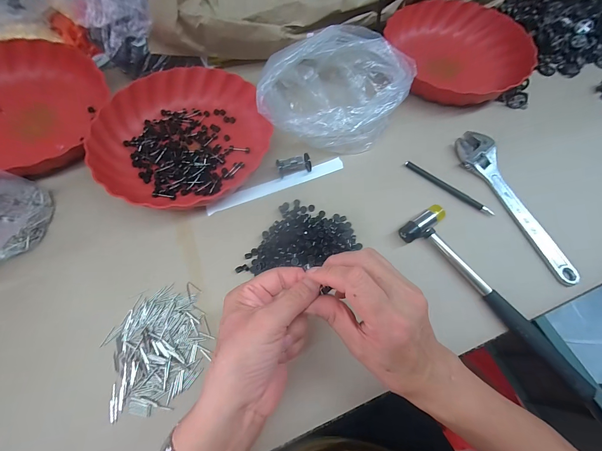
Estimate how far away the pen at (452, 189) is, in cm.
38.3
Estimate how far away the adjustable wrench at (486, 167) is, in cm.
37.4
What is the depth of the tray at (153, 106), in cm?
39.2
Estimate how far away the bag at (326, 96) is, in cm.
40.2
